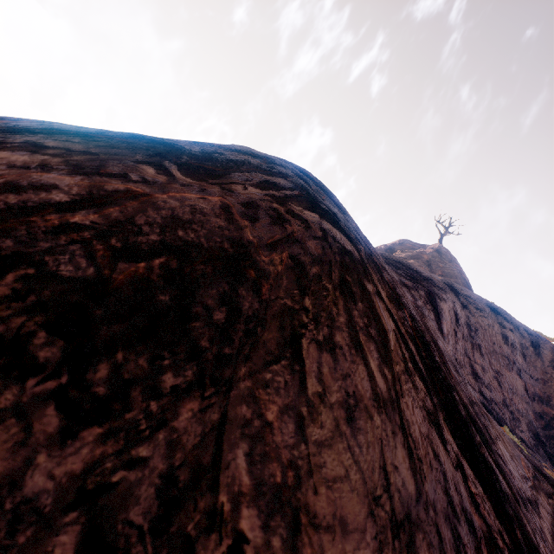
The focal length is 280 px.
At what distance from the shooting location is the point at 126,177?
2.63ft

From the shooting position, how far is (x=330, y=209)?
1396mm

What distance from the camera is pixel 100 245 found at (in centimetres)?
60

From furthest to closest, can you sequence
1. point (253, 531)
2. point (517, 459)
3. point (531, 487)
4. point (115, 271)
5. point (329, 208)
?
point (517, 459) > point (531, 487) > point (329, 208) > point (115, 271) > point (253, 531)

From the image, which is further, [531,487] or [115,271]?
[531,487]

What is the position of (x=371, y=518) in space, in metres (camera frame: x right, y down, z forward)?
(0.20, 0.51, 0.58)

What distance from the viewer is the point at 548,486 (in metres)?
4.70

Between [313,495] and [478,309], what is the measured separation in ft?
50.8

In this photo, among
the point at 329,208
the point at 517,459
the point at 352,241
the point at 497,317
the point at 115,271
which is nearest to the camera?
the point at 115,271

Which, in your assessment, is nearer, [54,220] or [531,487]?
[54,220]

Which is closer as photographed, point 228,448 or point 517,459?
point 228,448

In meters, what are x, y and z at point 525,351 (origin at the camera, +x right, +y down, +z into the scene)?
(12.28, 3.65, 13.66)

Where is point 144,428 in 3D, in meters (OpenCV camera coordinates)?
(-0.22, 0.25, 0.45)

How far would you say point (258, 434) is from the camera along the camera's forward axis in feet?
1.75

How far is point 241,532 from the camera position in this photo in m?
0.45

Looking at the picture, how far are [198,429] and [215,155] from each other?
3.48 ft

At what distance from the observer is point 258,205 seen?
0.95 m

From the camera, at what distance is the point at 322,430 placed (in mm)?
610

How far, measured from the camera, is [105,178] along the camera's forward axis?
2.50ft

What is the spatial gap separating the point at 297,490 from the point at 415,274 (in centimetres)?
1079

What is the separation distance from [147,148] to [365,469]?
1.22 metres

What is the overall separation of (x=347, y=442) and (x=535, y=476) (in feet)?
21.4

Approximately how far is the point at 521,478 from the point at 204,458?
5.96 m
